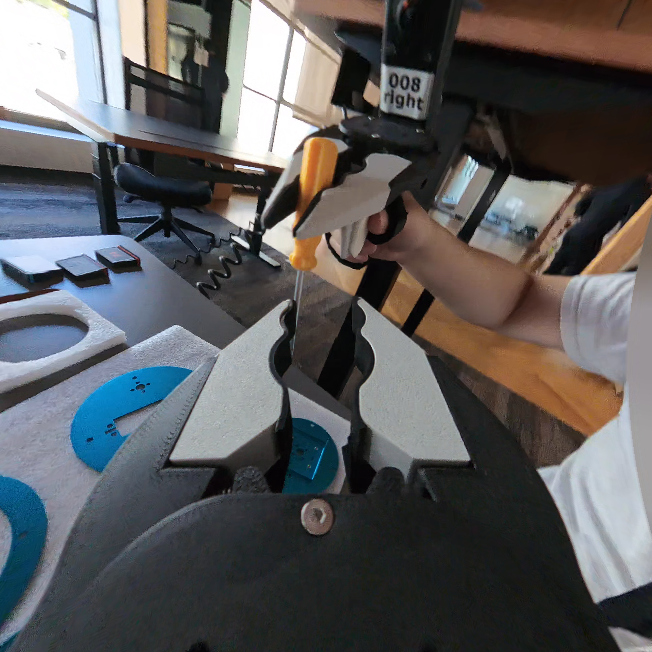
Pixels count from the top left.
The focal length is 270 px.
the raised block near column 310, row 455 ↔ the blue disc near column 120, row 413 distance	18.2cm.
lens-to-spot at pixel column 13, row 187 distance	198.2cm.
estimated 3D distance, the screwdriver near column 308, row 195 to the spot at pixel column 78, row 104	174.4cm.
